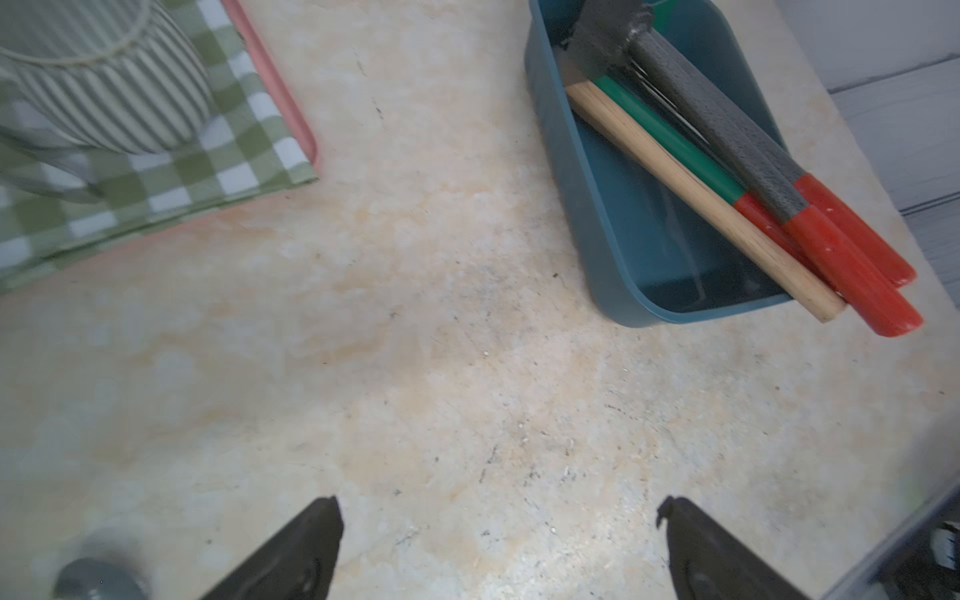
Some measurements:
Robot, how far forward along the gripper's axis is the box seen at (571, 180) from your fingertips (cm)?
25 cm
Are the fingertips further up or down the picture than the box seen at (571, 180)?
Down
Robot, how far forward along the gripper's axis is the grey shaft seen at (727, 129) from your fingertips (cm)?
27 cm
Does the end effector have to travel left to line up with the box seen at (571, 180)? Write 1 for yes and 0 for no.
0
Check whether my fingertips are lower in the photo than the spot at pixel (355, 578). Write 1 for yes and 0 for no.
0
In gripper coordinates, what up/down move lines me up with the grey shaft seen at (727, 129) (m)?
Up 0.09 m
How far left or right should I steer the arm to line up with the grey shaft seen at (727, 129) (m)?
Right 0.21 m
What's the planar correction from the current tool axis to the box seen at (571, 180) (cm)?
Right 7 cm, up 5 cm
